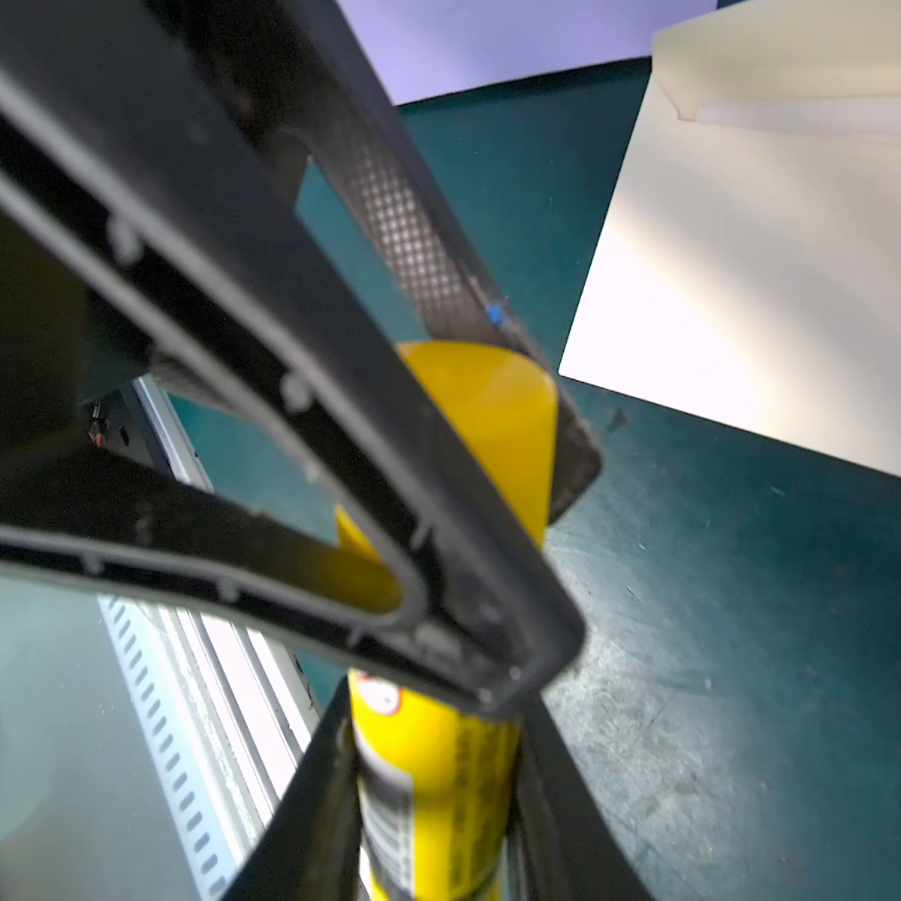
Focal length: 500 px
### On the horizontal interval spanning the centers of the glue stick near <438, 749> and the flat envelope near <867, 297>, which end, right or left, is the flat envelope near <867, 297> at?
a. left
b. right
b. right

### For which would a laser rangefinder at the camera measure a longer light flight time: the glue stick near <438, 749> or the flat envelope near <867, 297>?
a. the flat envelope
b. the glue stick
a. the flat envelope

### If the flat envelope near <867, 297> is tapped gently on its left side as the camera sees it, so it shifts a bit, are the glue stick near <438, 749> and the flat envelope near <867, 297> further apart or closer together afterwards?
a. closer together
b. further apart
b. further apart

